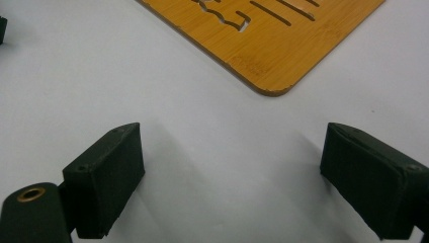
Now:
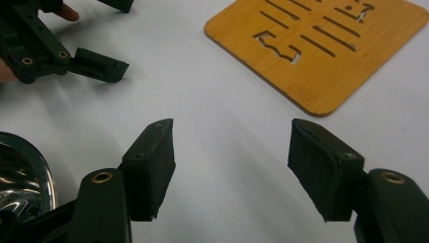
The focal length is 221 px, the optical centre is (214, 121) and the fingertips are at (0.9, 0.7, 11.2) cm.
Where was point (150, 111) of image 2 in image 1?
[36, 88]
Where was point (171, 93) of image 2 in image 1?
[72, 64]
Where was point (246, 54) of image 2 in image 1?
[181, 18]
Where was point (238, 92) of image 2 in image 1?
[166, 64]
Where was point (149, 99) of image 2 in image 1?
[38, 72]
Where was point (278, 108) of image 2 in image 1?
[218, 84]
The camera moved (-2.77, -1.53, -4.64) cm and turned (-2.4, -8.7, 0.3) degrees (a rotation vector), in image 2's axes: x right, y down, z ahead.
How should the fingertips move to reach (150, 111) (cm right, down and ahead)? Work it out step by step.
Same point in image 1: (36, 88)
Lens distortion: small
With the camera's turn undone = (36, 88) rotated by (2.4, 8.7, -0.3) degrees = (85, 83)
Disparity in x = 85 - 150 = -65 px
Pixels from centre = 85 - 214 = -129 px
Depth = (focal length * move right - pixels from centre * move ahead) / disparity = (221 * (-2.77) - (-129) * (-4.64)) / (-65) = (-612.17 - 598.56) / (-65) = -1210.73 / (-65) = 18.6 cm
Right of the camera = (x - centre x) * depth / focal length = (150 - 214) * 18.6 / 221 = -5.4 cm
Down from the camera = (y - centre y) * depth / focal length = (111 - 121) * 18.6 / 221 = -0.8 cm
Offset = (right, down, depth) - fingertips = (-5.4, -0.8, 18.6) - (0.9, 0.7, 11.2) = (-6.3, -1.5, 7.4) cm
Between the fingers? no
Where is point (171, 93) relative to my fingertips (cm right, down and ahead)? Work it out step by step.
Same point in image 1: (72, 64)
Lens distortion: small
With the camera's turn undone = (72, 64) rotated by (2.4, 8.7, -0.3) degrees = (114, 60)
Disparity in x = 114 - 171 = -57 px
Pixels from centre = 114 - 214 = -100 px
Depth = (focal length * move right - pixels from centre * move ahead) / disparity = (221 * (-2.77) - (-100) * (-4.64)) / (-57) = (-612.17 - 464) / (-57) = -1076.17 / (-57) = 18.9 cm
Right of the camera = (x - centre x) * depth / focal length = (171 - 214) * 18.9 / 221 = -3.7 cm
Down from the camera = (y - centre y) * depth / focal length = (93 - 121) * 18.9 / 221 = -2.4 cm
Offset = (right, down, depth) - fingertips = (-3.7, -2.4, 18.9) - (0.9, 0.7, 11.2) = (-4.6, -3.1, 7.7) cm
Between the fingers? no
